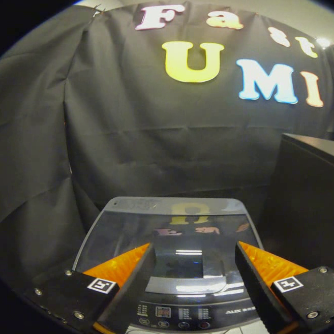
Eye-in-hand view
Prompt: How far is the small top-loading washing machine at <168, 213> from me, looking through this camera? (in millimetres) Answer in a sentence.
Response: Seen from the camera, the small top-loading washing machine at <168, 213> lies at a depth of 392 millimetres.

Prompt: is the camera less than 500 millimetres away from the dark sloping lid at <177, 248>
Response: Yes.

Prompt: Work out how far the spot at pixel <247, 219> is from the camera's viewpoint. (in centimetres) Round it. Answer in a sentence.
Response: In camera coordinates, the spot at pixel <247, 219> has a depth of 34 centimetres.

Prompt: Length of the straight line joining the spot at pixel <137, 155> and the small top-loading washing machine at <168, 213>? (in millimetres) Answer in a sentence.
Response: The distance of the spot at pixel <137, 155> from the small top-loading washing machine at <168, 213> is about 498 millimetres.

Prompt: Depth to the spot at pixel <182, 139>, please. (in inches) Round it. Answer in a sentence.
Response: In camera coordinates, the spot at pixel <182, 139> has a depth of 33 inches.

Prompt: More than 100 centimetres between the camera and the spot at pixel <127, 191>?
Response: No.

